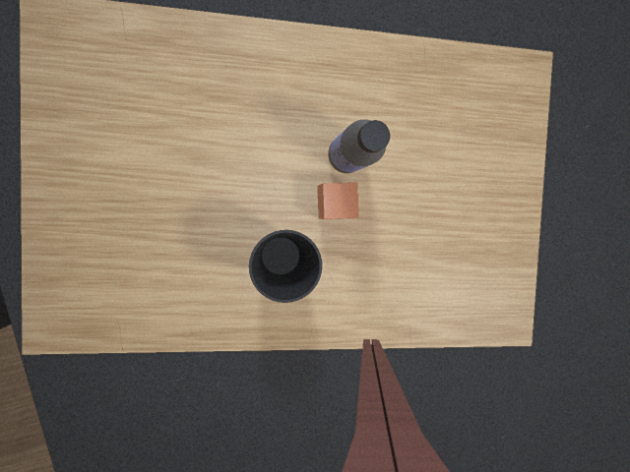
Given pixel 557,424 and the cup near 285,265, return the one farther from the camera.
pixel 557,424

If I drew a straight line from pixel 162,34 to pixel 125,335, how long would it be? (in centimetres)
36.6

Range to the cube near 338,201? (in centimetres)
44.8

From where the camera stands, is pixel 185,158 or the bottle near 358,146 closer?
bottle near 358,146

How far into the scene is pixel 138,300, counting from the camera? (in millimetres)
462

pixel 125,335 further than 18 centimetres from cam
yes

